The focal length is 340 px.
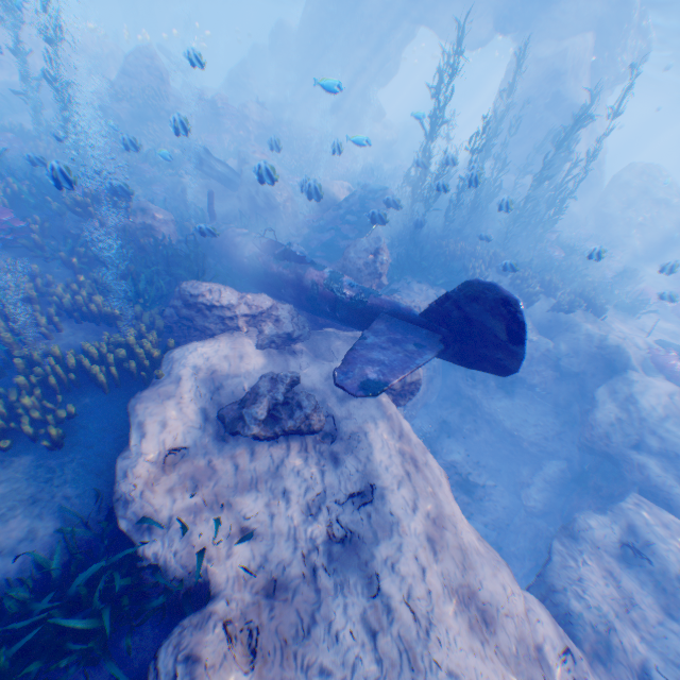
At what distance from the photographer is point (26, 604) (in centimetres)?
375

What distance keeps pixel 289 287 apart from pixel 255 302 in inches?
51.0

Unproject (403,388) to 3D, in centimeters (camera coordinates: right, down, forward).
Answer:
(151, 116, 814)

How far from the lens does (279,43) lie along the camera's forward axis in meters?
31.6

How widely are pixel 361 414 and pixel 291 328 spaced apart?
2.86m

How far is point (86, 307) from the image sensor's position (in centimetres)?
780

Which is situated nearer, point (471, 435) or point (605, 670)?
point (605, 670)

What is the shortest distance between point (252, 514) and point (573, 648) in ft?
18.1

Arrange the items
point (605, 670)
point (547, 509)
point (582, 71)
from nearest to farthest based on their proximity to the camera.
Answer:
1. point (605, 670)
2. point (547, 509)
3. point (582, 71)

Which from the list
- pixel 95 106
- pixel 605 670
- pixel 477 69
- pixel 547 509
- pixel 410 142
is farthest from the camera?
pixel 477 69

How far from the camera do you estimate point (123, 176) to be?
49.0 feet

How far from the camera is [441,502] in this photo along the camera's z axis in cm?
561

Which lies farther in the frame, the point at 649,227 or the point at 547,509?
the point at 649,227

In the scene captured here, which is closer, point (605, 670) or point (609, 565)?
point (605, 670)

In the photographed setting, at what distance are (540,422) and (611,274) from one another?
10.4 metres

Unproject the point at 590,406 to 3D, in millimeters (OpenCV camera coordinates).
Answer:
(8268, 2194, 11234)

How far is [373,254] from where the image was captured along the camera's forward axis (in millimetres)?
9898

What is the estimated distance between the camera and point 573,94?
19.1 metres

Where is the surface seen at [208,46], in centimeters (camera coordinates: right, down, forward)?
(-2083, -4663, 5397)

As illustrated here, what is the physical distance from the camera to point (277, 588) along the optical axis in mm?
4527

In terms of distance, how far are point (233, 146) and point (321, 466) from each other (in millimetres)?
21256

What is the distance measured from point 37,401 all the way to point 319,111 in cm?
3328

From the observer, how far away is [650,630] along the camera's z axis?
21.2 ft
